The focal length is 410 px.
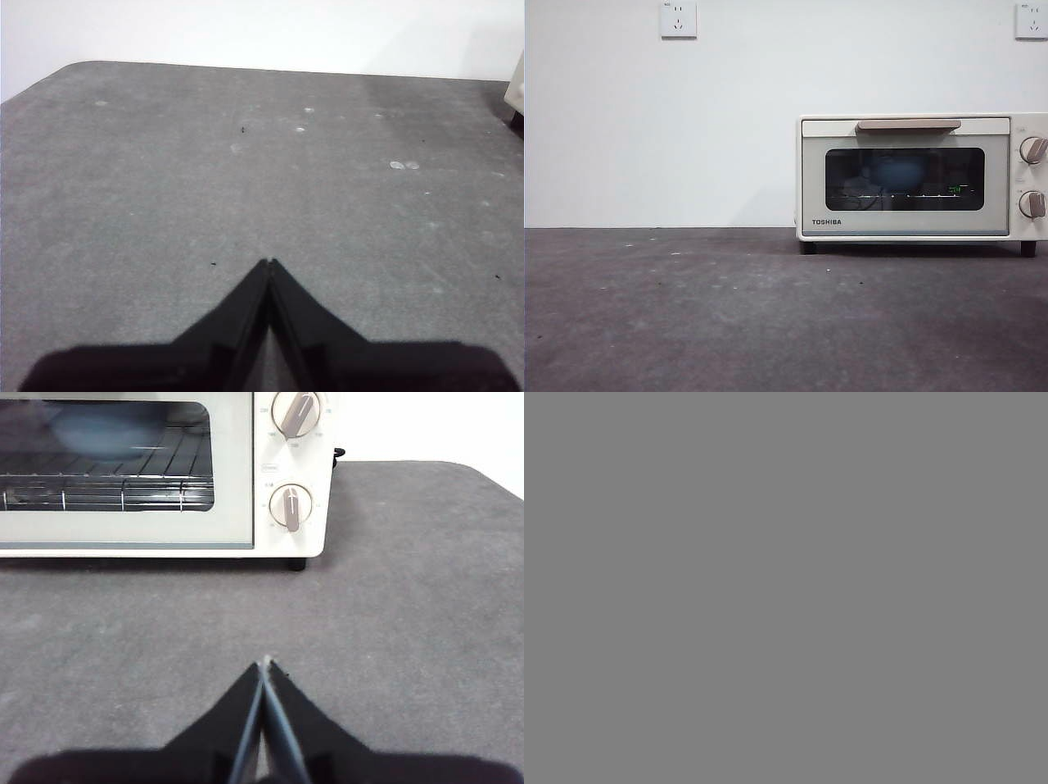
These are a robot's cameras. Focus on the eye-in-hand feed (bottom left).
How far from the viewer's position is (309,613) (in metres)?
0.355

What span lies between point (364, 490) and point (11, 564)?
472 mm

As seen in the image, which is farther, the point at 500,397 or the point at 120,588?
the point at 500,397

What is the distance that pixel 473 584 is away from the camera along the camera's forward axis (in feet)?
1.327

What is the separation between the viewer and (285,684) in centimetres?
11.1

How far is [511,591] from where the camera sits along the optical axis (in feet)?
1.297

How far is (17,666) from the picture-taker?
0.951ft

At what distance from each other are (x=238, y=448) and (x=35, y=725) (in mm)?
242

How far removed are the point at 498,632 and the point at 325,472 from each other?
0.197 meters

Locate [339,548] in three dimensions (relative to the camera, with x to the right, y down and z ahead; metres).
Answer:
(0.088, -0.045, 0.462)

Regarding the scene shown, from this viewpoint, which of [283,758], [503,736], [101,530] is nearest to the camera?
[283,758]

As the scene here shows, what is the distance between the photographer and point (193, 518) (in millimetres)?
364

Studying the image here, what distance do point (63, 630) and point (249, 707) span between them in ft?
0.898

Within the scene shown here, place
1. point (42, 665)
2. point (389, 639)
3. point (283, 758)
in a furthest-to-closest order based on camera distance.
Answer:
point (389, 639), point (42, 665), point (283, 758)

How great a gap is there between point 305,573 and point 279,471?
0.115 meters

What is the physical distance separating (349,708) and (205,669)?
0.104 metres

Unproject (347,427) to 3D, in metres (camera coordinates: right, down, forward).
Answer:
(0.150, -0.282, 0.722)

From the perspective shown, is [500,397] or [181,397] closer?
[181,397]

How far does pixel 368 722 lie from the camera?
0.852 ft

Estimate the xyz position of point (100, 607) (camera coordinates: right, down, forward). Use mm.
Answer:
(-137, 17, 350)

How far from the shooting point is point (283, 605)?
36.5cm

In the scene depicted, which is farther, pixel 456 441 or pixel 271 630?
pixel 456 441

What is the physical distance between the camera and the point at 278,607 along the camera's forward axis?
0.361 meters
